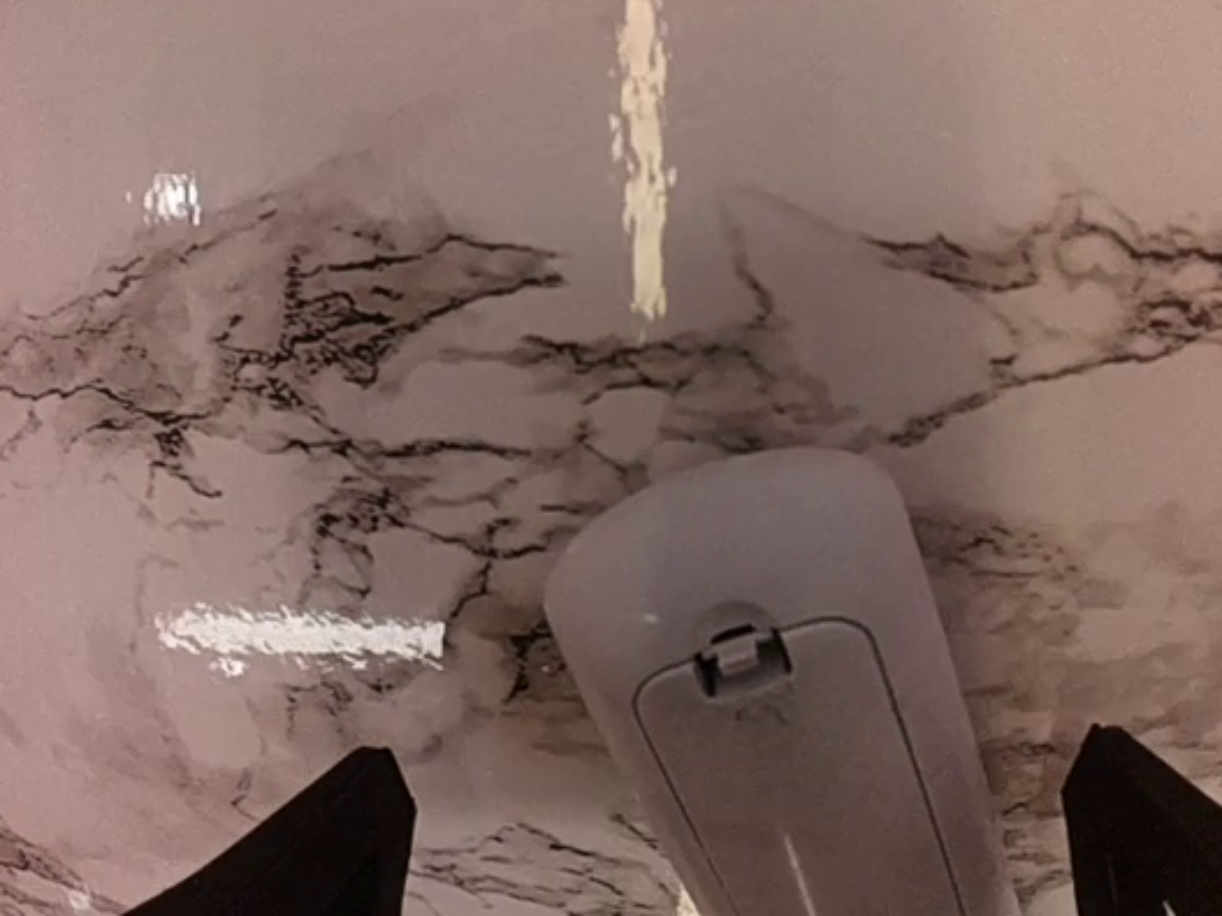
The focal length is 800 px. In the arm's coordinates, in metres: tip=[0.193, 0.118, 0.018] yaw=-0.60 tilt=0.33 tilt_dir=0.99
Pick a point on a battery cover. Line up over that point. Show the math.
Battery cover: pixel (801, 801)
Going straight down, the gripper lands at: (742, 790)
Gap right in the picture ≈ 0.008 m
Gap up in the picture ≈ 0.001 m
Picture right, in the arm's axes = (cos(yaw), sin(yaw)) = (cos(-0.60), sin(-0.60)) = (0.825, -0.565)
Picture up, in the arm's axes = (-sin(yaw), cos(yaw)) = (0.565, 0.825)
Move = gap right · picture right + gap up · picture up = 0.008 · (0.825, -0.565) + 0.001 · (0.565, 0.825) = (0.007, -0.004) m
New position = tip + move = (0.193, 0.118) + (0.007, -0.004) = (0.200, 0.114) m
Length of the move = √(0.007² + (-0.004)²) = 0.008 m
Lined up already (within 0.02 m)? 0.008 < 0.02, so yes
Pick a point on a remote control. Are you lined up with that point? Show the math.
Remote control: pixel (777, 536)
Going straight down, the gripper lands at: (742, 790)
Gap right in the picture ≈ 0.004 m
Gap up in the picture ≈ 0.034 m
Picture right, in the arm's axes = (cos(yaw), sin(yaw)) = (cos(-0.60), sin(-0.60)) = (0.825, -0.565)
Picture up, in the arm's axes = (-sin(yaw), cos(yaw)) = (0.565, 0.825)
Move = gap right · picture right + gap up · picture up = 0.004 · (0.825, -0.565) + 0.034 · (0.565, 0.825) = (0.023, 0.026) m
New position = tip + move = (0.193, 0.118) + (0.023, 0.026) = (0.216, 0.144) m
Length of the move = √(0.023² + 0.026²) = 0.035 m
Lined up (within 0.02 m)? 0.035 ≥ 0.02, so no
